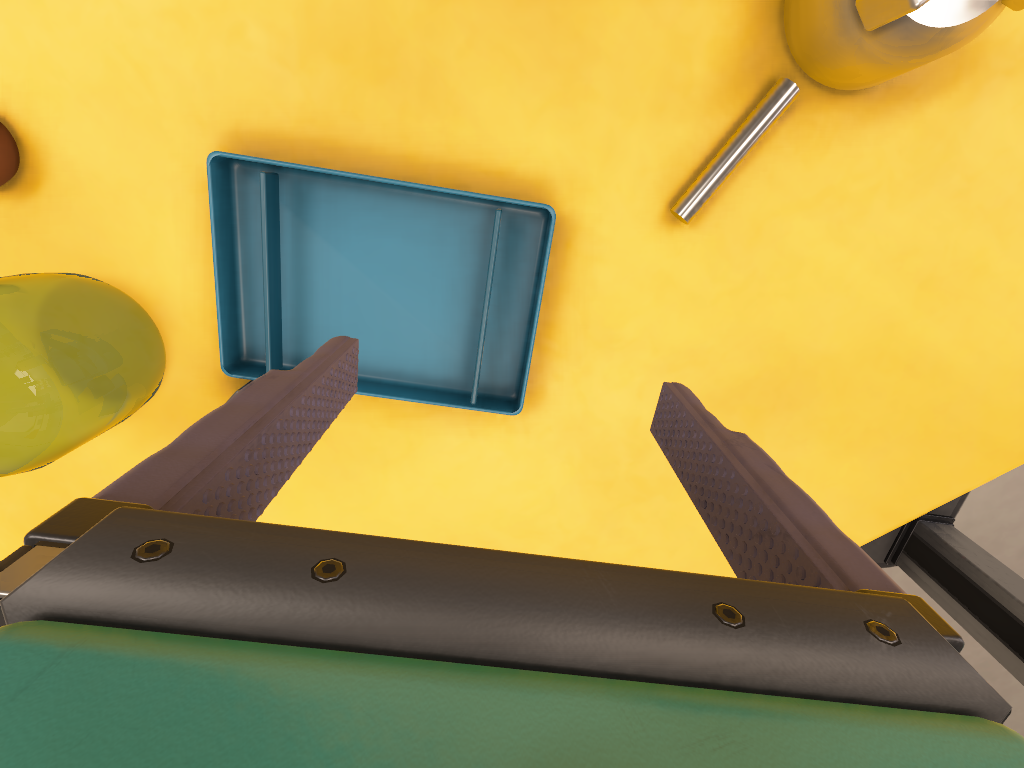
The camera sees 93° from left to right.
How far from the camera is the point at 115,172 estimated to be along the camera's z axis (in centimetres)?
32.7

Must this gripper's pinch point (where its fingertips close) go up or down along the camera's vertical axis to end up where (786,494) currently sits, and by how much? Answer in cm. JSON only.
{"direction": "down", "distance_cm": 2.9}

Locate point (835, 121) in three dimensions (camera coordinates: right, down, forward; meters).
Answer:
(0.211, -0.171, 0.316)

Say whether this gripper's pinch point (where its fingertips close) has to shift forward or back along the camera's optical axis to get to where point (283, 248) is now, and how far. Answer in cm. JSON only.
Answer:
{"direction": "forward", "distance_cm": 13.2}

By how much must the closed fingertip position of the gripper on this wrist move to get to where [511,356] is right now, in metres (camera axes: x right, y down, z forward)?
(0.001, -0.022, 0.162)

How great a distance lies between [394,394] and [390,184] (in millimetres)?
145

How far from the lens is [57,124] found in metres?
0.316

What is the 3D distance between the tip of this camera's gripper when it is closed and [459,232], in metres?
0.171

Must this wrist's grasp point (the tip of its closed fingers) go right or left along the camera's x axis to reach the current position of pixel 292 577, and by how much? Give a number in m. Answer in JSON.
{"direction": "left", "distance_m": 0.029}

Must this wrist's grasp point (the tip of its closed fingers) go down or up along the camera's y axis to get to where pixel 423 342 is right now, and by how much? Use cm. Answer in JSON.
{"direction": "up", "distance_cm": 3.2}

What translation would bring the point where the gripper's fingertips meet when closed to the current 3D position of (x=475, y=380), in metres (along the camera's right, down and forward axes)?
(-0.025, -0.003, 0.136)

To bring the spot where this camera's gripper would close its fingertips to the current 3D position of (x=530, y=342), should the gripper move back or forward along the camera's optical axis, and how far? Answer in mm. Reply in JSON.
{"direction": "forward", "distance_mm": 133}

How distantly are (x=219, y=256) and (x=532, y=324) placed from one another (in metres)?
0.215

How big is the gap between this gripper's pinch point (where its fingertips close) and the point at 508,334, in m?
0.160

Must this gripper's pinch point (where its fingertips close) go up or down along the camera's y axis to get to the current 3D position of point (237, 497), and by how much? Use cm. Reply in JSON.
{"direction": "down", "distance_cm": 2.6}

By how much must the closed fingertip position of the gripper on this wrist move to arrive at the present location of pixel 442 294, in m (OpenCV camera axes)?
(-0.050, -0.066, 0.144)

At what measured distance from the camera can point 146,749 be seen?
44 millimetres

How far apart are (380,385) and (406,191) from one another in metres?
0.141

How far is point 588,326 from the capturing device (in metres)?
0.366

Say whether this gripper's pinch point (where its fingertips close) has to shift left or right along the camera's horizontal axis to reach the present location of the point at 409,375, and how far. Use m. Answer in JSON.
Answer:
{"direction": "left", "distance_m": 0.078}
